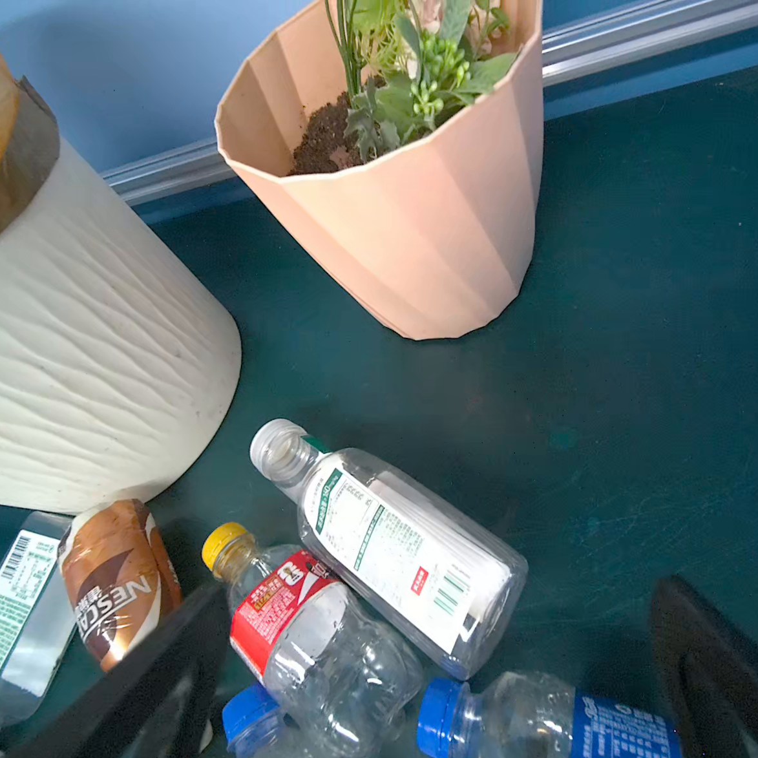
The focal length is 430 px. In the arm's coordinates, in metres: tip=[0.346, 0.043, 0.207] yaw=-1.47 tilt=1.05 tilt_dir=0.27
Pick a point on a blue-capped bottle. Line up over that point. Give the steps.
Blue-capped bottle: pixel (528, 728)
Going straight down, the gripper lands at: (513, 628)
Error right in the picture ≈ 0.007 m
Error up in the picture ≈ -0.038 m
Picture right, in the arm's axes = (cos(yaw), sin(yaw)) = (cos(-1.47), sin(-1.47)) = (0.101, -0.995)
Picture up, in the arm's axes = (-sin(yaw), cos(yaw)) = (0.995, 0.101)
Move = error right × picture right + error up × picture up = 0.007 × (0.101, -0.995) + (-0.038) × (0.995, 0.101) = (-0.037, -0.011) m
Target = tip + move = (0.346, 0.043) + (-0.037, -0.011) = (0.309, 0.032) m
Length of the move = √((-0.037)² + (-0.011)²) = 0.039 m
Lined up to begin with (within 0.02 m)? 0.039 ≥ 0.02, so no
